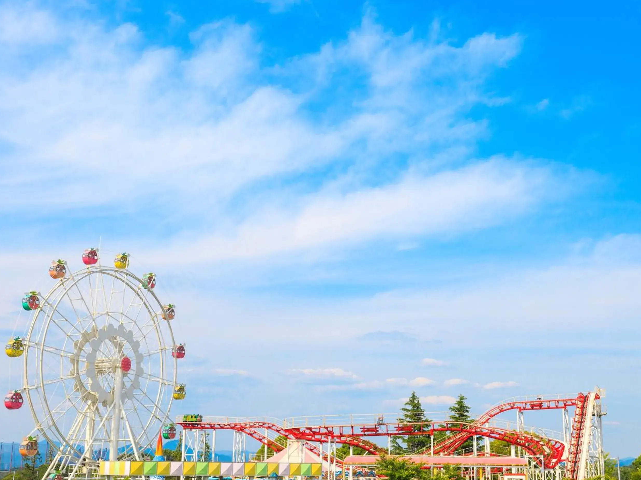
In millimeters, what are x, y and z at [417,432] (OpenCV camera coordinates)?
(6879, 13727, 49193)

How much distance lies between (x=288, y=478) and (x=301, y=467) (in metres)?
16.4

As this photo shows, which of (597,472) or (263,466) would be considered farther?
(597,472)

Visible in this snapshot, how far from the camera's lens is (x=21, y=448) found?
42004 mm

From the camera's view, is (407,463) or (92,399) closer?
(407,463)

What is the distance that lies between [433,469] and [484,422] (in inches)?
705

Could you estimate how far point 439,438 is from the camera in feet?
247

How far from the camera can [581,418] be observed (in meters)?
48.1

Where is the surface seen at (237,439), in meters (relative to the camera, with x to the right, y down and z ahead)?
(-6.82, 16.44, 57.33)

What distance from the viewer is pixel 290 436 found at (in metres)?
54.5

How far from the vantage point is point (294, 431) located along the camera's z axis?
53.9m

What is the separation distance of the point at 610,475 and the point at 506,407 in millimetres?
12845

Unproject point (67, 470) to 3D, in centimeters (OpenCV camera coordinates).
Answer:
(-1635, 1495, 4565)

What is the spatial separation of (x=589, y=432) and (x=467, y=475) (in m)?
9.13

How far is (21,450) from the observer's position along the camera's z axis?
4229 centimetres

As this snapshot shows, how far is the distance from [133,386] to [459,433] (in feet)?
81.4

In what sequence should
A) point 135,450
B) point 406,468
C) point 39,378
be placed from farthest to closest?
point 135,450 → point 39,378 → point 406,468

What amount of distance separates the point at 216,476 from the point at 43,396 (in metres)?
11.0

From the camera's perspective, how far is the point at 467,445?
63839 mm

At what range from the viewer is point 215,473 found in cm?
3625

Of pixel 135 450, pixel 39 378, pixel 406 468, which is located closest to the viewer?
pixel 406 468

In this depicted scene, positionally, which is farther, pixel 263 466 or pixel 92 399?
pixel 92 399

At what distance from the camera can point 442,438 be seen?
74.5 metres
